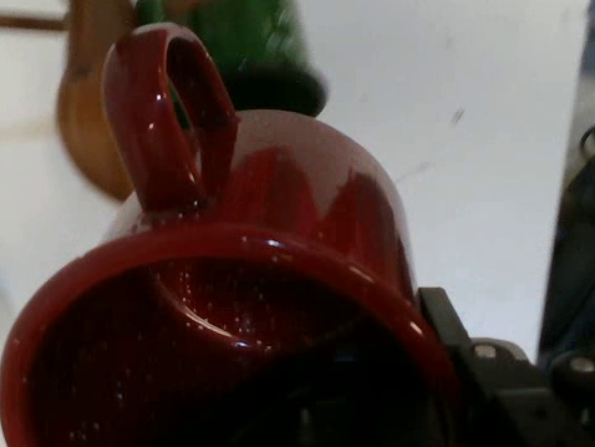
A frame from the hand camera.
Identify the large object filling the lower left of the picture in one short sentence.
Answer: It is a shiny red mug with a handle.
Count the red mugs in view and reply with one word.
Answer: One
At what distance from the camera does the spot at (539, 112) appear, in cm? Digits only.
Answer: 48.3
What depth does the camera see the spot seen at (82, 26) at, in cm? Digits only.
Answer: 28.6
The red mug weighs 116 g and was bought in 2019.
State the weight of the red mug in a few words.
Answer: 116 g
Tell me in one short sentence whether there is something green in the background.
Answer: Yes, there is something green in the background.
